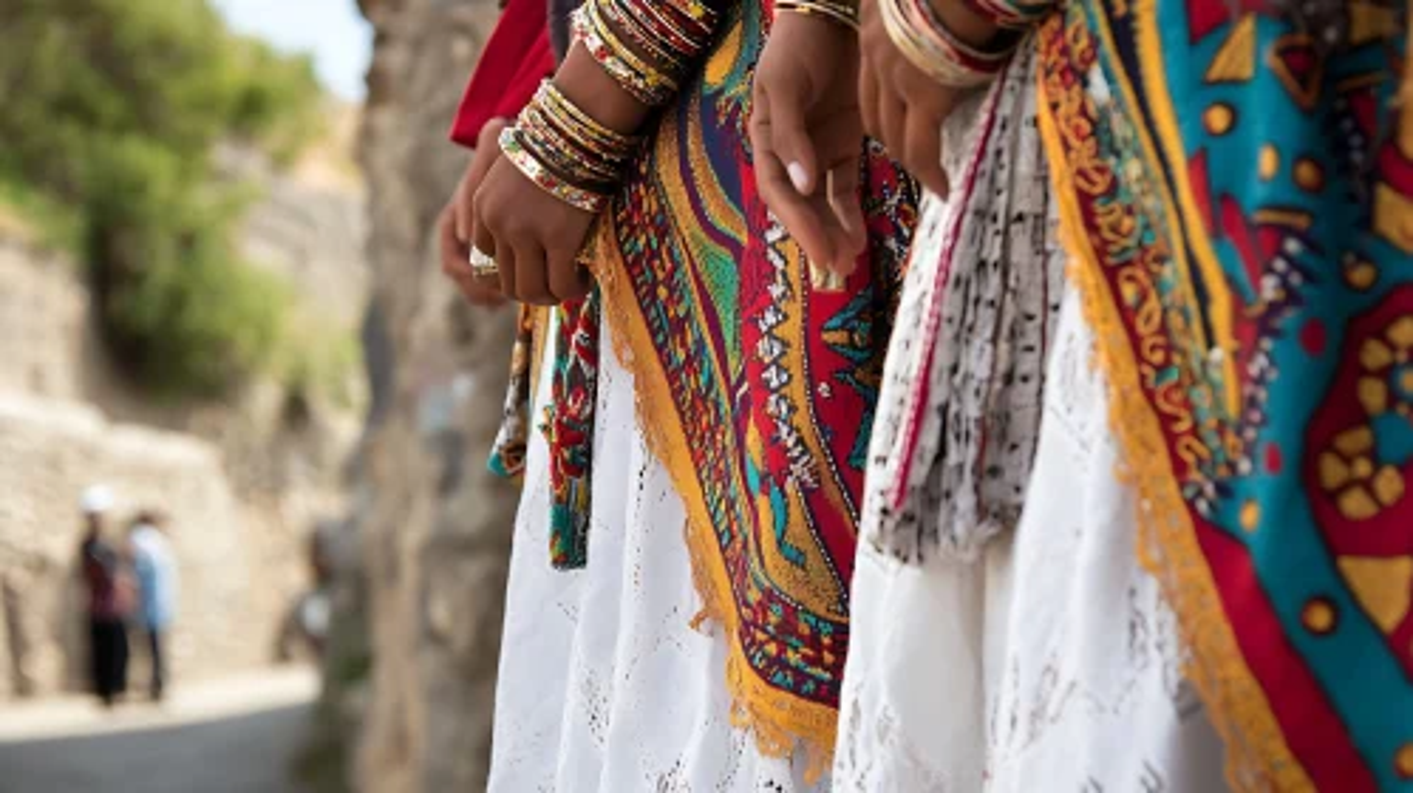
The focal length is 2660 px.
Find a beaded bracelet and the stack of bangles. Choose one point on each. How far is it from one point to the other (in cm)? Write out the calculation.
Beaded bracelet: pixel (550, 177), depth: about 152.0 cm
Stack of bangles: pixel (567, 151), depth: about 151.0 cm
Offset in the image plane: about 1.7 cm
Depth offset = 152.0 - 151.0 = 1.0 cm
Total distance = sqrt(offset in the image plane^2 + depth offset^2) = sqrt(1.7^2 + 1.0^2) = 2.0 cm
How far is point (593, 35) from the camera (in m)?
1.49
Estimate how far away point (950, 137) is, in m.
1.24
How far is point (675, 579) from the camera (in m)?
1.53
